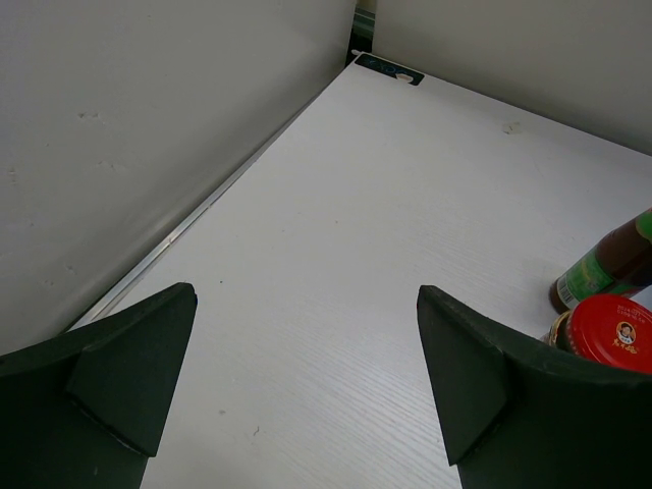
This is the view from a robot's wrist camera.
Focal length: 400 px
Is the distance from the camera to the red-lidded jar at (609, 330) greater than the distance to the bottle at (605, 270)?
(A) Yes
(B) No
(B)
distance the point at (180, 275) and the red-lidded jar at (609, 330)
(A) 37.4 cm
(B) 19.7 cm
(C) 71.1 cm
(A)
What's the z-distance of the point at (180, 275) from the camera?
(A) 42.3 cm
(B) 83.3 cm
(A)
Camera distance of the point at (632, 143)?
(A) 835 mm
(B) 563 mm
(B)
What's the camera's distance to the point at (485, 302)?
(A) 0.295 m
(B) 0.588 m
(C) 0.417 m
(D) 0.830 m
(C)
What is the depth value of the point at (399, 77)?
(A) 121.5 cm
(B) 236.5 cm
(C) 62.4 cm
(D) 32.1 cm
(C)
